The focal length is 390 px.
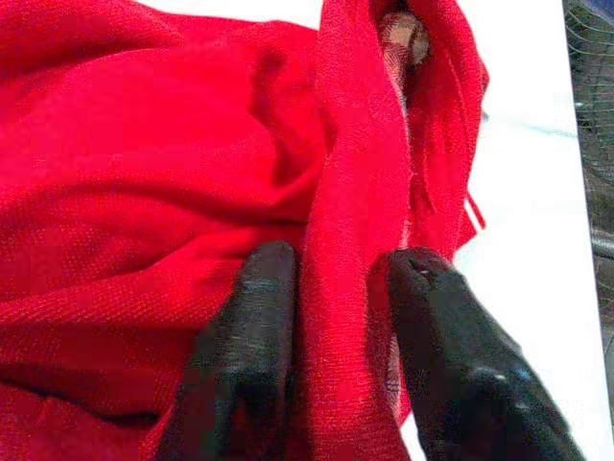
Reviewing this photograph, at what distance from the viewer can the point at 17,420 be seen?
81 millimetres

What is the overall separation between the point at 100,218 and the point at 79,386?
0.127 ft

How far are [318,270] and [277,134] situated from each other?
0.06 meters

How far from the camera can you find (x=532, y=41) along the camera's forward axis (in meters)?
0.22

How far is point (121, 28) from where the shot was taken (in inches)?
5.03

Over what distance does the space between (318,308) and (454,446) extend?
1.29 inches

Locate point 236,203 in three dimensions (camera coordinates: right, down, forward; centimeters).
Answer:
(-2.0, -0.7, 10.7)

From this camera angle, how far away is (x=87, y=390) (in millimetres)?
89

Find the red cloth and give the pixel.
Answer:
(350, 212)

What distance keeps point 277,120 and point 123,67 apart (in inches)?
2.01

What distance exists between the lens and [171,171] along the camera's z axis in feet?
0.33

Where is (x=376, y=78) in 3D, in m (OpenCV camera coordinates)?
(0.020, -0.045, 0.116)

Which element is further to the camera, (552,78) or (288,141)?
(552,78)

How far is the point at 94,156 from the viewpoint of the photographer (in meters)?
0.10

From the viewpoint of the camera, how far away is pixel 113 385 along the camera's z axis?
0.293ft

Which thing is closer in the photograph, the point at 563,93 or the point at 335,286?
the point at 335,286

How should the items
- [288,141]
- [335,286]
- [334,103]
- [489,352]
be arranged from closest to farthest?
[489,352] → [335,286] → [334,103] → [288,141]

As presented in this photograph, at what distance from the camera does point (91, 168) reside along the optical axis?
3.63 inches
